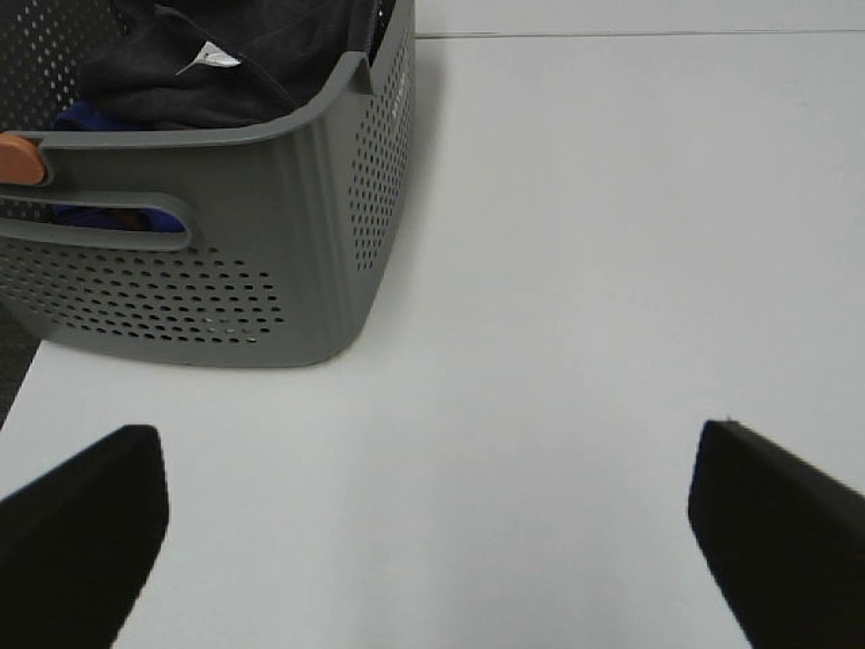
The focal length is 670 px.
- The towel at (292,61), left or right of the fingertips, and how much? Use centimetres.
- 8 cm to the left
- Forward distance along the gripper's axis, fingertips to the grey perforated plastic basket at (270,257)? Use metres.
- 0.22 m
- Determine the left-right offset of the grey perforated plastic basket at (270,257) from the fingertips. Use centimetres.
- 8 cm to the left
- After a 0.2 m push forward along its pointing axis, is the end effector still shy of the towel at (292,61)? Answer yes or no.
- Yes
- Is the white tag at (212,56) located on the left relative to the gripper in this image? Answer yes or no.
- Yes
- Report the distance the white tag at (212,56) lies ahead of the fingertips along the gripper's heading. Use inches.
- 13 in
